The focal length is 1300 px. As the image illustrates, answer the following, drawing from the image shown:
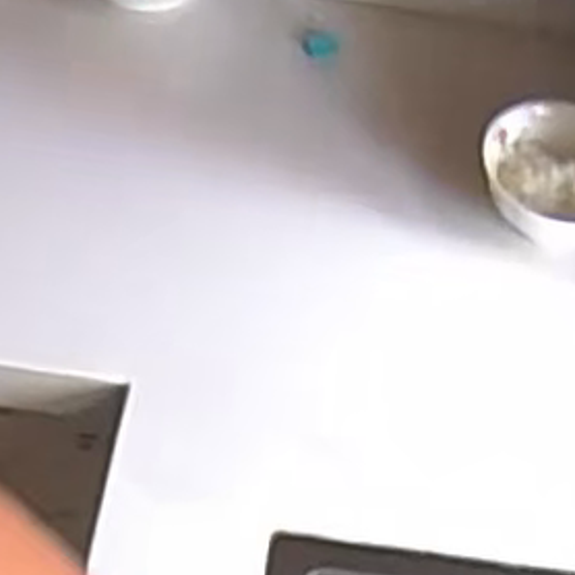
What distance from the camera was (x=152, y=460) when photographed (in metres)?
1.04

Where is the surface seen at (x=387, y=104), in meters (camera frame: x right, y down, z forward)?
(0.080, -0.146, 1.035)

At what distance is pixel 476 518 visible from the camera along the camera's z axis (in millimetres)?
997

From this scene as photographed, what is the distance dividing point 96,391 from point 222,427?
0.705 ft

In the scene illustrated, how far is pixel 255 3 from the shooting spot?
3.409ft

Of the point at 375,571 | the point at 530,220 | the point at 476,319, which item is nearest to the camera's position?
the point at 375,571

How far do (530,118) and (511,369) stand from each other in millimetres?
188

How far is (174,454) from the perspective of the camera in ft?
3.40

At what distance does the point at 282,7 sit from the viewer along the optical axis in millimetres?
1041

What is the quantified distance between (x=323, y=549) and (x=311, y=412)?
252 mm

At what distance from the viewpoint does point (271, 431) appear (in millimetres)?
1019

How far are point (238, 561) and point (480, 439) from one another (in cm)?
21.1

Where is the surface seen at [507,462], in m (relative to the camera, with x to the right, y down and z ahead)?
(0.166, 0.131, 0.988)

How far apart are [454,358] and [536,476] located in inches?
4.21

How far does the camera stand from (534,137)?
3.013ft

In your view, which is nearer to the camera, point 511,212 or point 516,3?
point 511,212

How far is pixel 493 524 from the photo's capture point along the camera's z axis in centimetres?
99.3

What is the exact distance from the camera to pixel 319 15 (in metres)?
1.05

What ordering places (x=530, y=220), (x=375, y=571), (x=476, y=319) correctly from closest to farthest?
1. (x=375, y=571)
2. (x=530, y=220)
3. (x=476, y=319)

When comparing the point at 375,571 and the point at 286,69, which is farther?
the point at 286,69

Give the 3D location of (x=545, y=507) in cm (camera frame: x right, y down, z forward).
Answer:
(19.3, 16.4, 98.3)

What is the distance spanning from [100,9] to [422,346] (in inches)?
14.51
